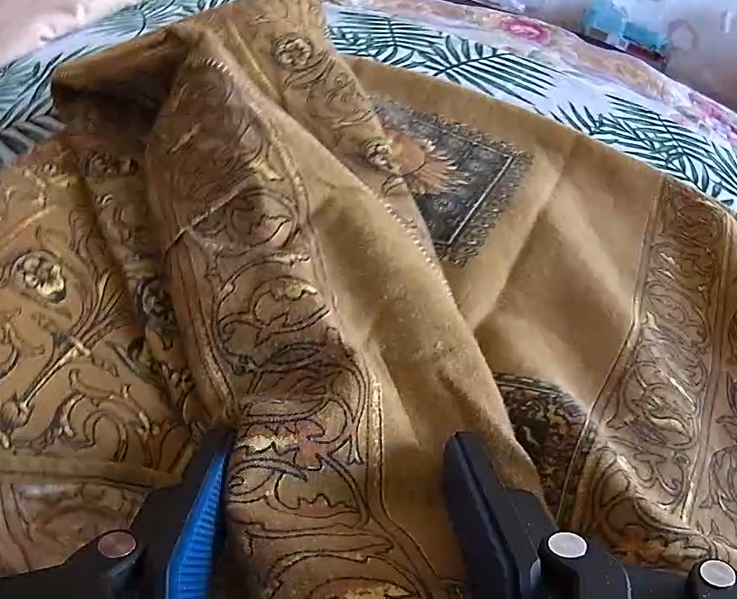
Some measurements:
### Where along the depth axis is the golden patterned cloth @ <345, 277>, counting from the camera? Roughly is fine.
5 inches

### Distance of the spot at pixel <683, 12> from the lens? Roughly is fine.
58 inches

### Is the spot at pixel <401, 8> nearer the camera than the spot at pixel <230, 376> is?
No

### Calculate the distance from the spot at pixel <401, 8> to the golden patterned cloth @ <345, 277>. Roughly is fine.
48 inches

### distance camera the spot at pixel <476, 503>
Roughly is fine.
3 inches

